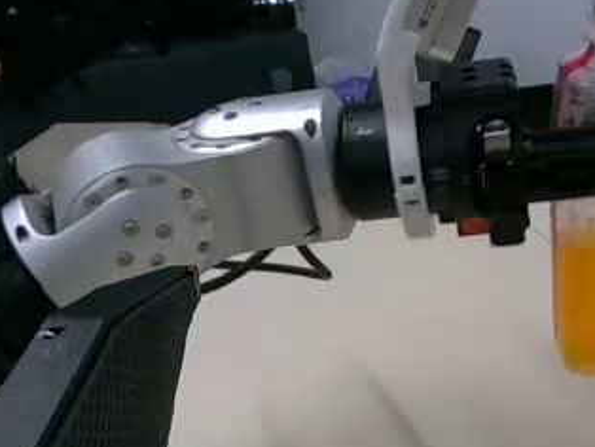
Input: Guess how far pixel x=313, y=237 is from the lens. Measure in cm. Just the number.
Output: 29.0
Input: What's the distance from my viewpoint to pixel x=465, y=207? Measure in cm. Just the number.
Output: 26.2
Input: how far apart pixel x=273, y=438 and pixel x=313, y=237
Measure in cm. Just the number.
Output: 15.8
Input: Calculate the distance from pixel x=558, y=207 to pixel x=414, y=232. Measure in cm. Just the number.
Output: 5.3
